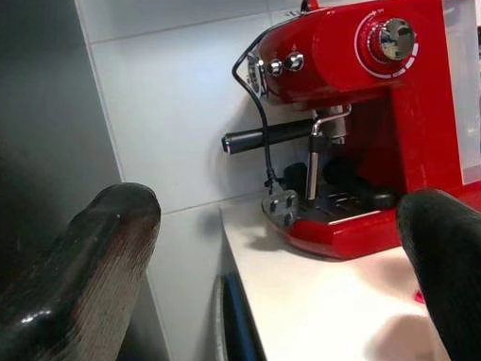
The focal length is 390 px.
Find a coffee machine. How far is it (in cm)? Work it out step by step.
Pixel: (383, 71)
Endpoints: (346, 5), (357, 256)
Size in pixels = √((357 - 346)² + (256 - 5)²) = 251 px
Actual size ≈ 27.0 cm
Depth = focal length · actual size / size in pixels = 390 · 27.0 / 251 = 42.0 cm
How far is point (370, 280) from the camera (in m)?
0.376
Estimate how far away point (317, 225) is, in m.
0.449
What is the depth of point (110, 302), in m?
0.072
